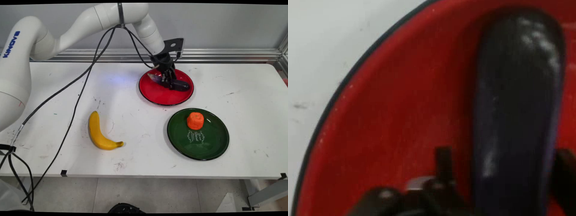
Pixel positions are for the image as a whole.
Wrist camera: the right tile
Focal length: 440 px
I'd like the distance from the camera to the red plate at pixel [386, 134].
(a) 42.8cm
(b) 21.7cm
(b)

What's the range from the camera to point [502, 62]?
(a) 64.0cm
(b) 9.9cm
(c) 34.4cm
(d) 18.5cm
(d)

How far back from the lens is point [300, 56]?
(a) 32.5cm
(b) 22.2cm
(b)

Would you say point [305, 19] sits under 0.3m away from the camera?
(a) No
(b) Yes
(b)

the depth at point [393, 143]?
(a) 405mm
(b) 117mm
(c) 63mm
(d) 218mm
(d)

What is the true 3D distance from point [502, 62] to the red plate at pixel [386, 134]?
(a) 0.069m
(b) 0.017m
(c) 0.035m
(a)

